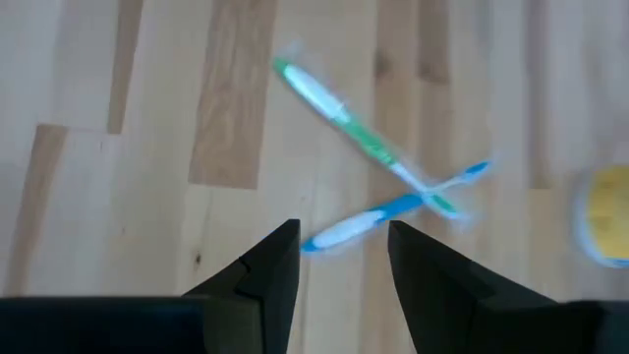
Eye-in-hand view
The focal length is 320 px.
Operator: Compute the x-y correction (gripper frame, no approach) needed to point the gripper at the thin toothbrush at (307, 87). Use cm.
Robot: Left 1.6 cm; up 3.6 cm
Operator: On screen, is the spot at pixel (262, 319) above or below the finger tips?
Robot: Below
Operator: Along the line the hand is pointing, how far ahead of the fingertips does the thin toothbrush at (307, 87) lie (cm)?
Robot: Around 15.4 cm
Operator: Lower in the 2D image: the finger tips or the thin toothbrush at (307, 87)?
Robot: The finger tips
